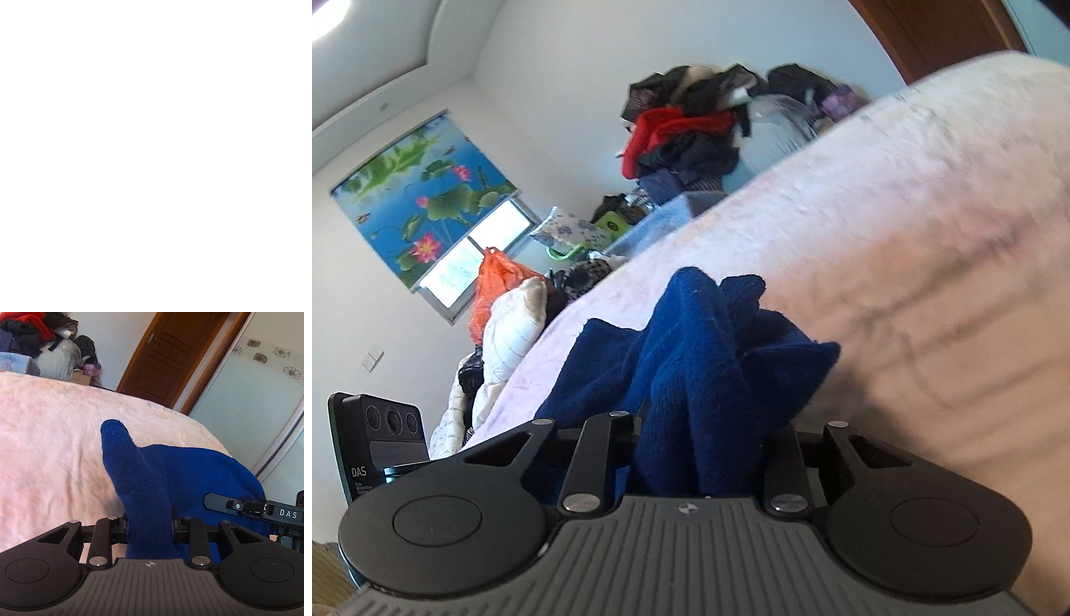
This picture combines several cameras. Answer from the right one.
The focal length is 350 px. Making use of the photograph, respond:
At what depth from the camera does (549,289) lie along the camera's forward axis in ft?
3.673

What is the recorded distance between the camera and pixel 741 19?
1.547 m

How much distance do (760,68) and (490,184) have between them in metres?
2.253

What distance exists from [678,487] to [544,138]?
332.7 centimetres

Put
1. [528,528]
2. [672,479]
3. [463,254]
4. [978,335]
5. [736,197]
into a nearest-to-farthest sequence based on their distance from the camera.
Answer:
[528,528]
[672,479]
[978,335]
[736,197]
[463,254]

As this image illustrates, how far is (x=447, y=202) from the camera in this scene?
2.175m

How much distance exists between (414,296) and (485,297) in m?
1.285

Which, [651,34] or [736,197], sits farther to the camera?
[651,34]

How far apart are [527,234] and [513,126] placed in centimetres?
115.3

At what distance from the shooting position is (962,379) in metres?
0.124

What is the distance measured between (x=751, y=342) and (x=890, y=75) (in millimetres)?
2295

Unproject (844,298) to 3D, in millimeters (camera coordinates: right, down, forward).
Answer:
(108, -12, 227)

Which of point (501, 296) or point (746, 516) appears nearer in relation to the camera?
point (746, 516)

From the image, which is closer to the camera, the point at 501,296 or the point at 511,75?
the point at 501,296

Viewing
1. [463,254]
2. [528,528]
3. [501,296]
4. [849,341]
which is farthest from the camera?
[463,254]

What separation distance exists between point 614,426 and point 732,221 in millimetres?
463

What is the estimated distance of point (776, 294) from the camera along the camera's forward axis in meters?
0.295

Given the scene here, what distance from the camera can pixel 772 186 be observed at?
49.6cm

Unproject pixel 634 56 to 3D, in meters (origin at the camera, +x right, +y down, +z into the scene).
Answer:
(-0.365, -1.797, 1.935)

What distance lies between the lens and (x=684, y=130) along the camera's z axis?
1.610m

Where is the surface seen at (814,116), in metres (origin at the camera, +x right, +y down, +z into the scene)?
(0.678, -1.063, 1.579)

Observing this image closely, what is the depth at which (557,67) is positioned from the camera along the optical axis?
7.017 ft

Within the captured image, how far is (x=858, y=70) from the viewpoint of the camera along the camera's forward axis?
153.1cm
